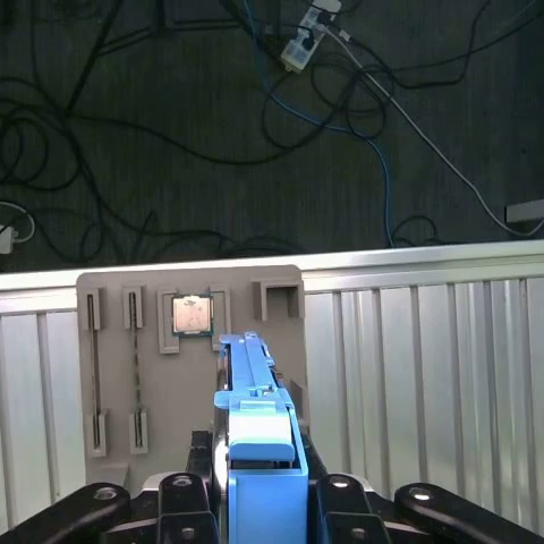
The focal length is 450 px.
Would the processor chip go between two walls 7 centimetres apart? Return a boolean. true
